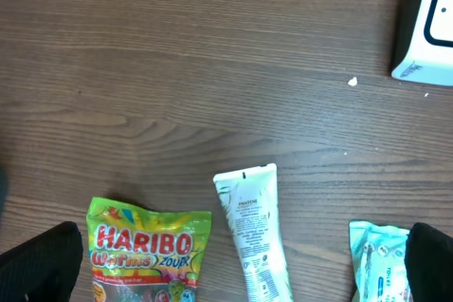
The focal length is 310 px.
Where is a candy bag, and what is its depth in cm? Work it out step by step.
Pixel: (146, 244)
Endpoints: (89, 248), (201, 263)
Apparent size = sqrt((201 - 89)^2 + (263 - 248)^2) = 113 px
Real size: about 12.7 cm
Distance from the camera = focal length * real size / apparent size = 310 * 12.7 / 113 = 34.8 cm
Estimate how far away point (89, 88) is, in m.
0.40
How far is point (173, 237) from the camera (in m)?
0.36
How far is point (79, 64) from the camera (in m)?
0.41
